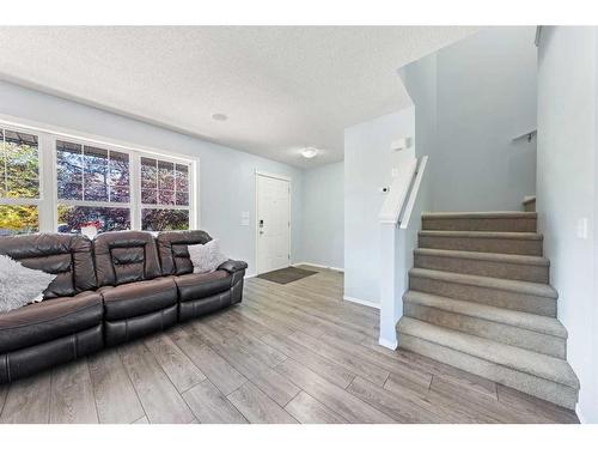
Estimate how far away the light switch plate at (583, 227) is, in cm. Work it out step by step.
Edge pixels: (582, 217), (582, 239)
Physical size ~ 11.6 cm
Size in the image = 239 - 217 = 22 px
Focal length ~ 220 px
Depth = focal length * physical size / size in the image = 220 * 11.6 / 22 = 116.0 cm
